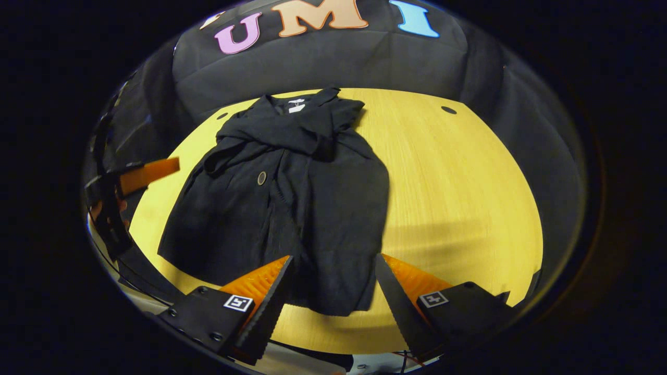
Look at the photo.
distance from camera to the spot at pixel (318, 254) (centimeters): 18
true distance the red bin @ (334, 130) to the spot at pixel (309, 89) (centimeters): Red bin not visible
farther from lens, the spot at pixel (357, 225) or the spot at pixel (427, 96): spot at pixel (427, 96)
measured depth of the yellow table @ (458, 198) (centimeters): 20
